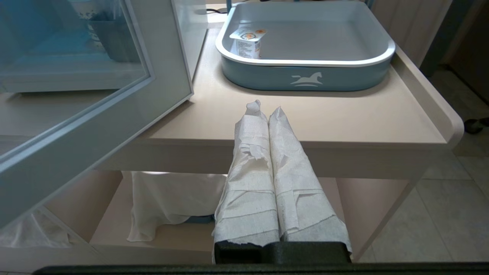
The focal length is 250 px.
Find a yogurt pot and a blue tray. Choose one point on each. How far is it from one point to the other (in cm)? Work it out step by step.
Yogurt pot: at (247, 42), depth ≈ 48.1 cm
Blue tray: at (306, 74), depth ≈ 44.0 cm
Gap in the image plane ≈ 12.7 cm
Depth gap = 48.1 - 44.0 = 4.1 cm
Distance = sqrt(gap in the image plane^2 + depth gap^2) = sqrt(12.7^2 + 4.1^2) = 13.3 cm
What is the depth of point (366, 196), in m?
0.64
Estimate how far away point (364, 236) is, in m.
0.64
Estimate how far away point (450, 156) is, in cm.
144.3
